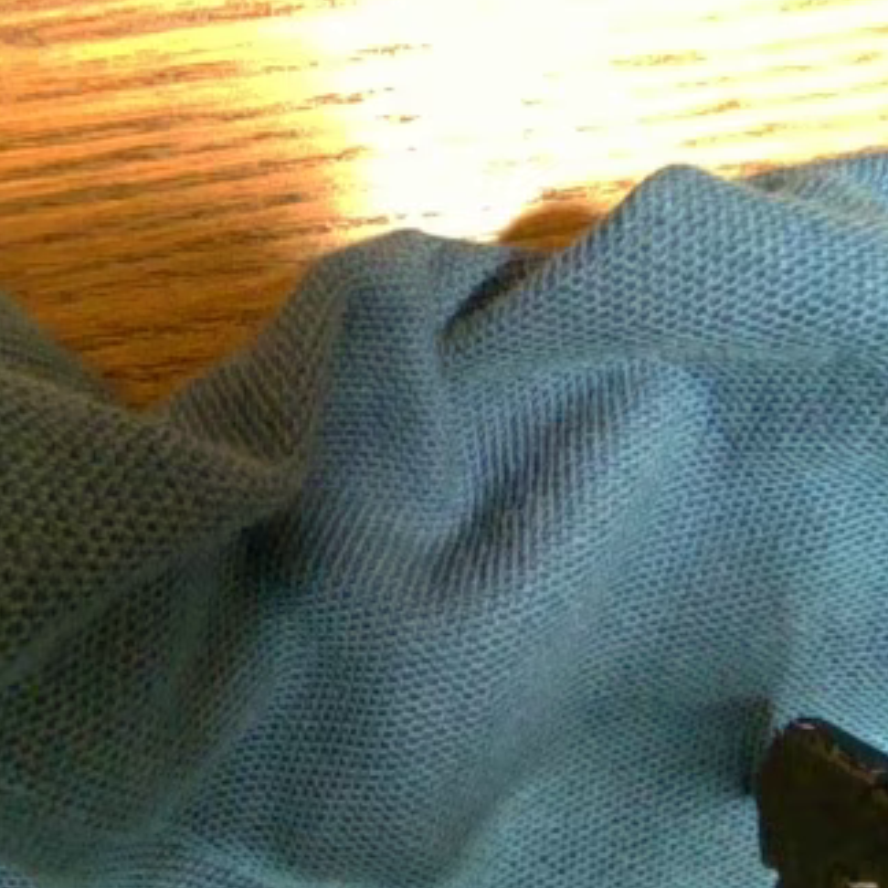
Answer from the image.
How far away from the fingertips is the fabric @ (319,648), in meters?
0.019 meters.
